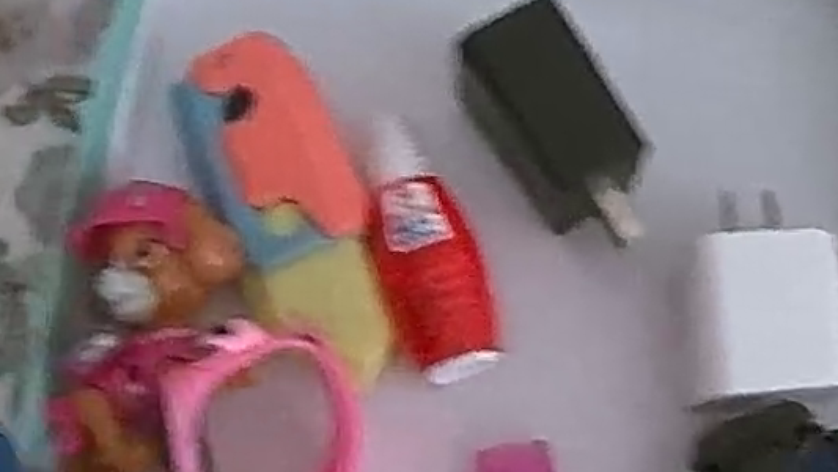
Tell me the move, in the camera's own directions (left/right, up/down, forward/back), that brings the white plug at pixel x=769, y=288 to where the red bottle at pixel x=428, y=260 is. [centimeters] 8.6 to the left; 0.6 up; 1.9 forward
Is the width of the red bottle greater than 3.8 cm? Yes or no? no
